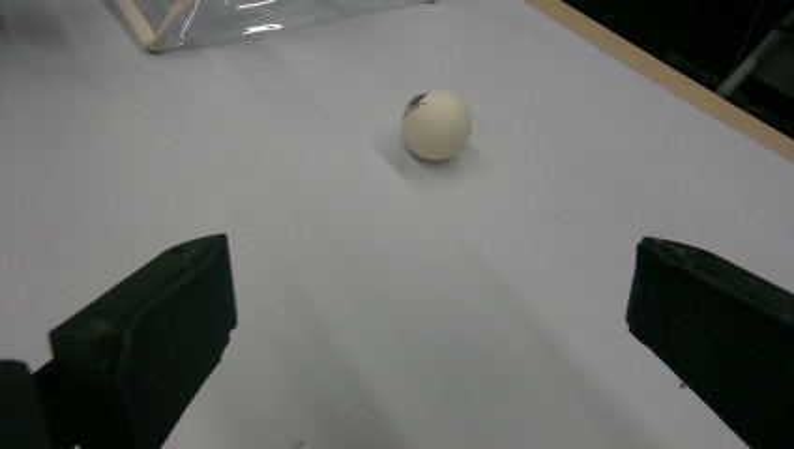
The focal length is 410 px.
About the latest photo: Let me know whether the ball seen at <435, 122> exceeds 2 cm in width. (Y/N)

Y

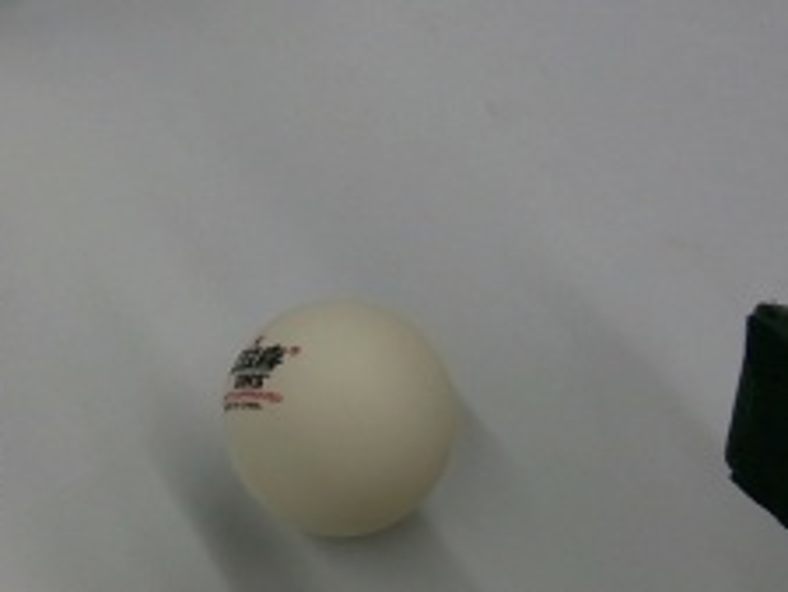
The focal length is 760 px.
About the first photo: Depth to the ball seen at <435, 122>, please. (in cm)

21.6

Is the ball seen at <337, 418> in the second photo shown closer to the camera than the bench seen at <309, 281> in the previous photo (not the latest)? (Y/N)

Y

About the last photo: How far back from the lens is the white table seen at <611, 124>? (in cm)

19.4

